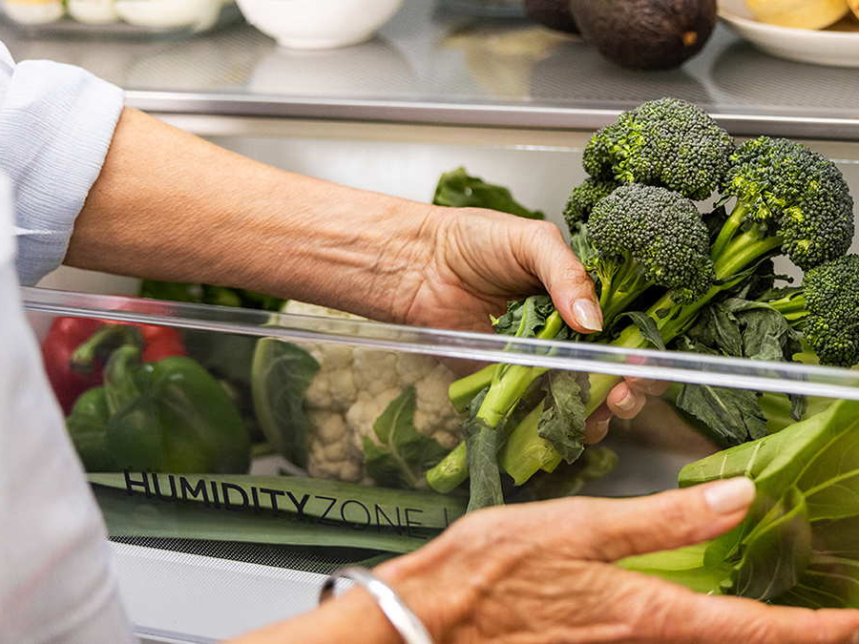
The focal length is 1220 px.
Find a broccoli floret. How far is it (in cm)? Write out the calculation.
Location: (662, 149)
Edge pixels: (587, 144), (731, 152)
Size in pixels = √((731 - 587)² + (152 - 144)²) = 144 px
Actual size ≈ 8.3 cm
Depth = focal length × actual size / size in pixels = 1220 × 8.3 / 144 = 70.3 cm
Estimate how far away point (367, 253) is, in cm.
86.3
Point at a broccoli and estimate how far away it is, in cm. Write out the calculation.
Location: (675, 278)
Edge pixels: (428, 473), (833, 167)
Size in pixels = √((833 - 428)² + (473 - 167)²) = 508 px
Actual size ≈ 28.2 cm
Depth = focal length × actual size / size in pixels = 1220 × 28.2 / 508 = 67.7 cm
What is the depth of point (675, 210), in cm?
66.4
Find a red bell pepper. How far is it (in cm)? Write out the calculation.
Location: (91, 370)
Edge pixels: (44, 364), (179, 335)
Size in pixels = √((179 - 44)² + (364 - 335)²) = 138 px
Actual size ≈ 7.3 cm
Depth = focal length × actual size / size in pixels = 1220 × 7.3 / 138 = 64.5 cm
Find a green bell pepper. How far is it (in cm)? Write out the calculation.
Location: (157, 420)
Edge pixels: (75, 405), (247, 433)
Size in pixels = √((247 - 75)² + (433 - 405)²) = 174 px
Actual size ≈ 9.3 cm
Depth = focal length × actual size / size in pixels = 1220 × 9.3 / 174 = 65.2 cm
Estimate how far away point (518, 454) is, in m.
0.61
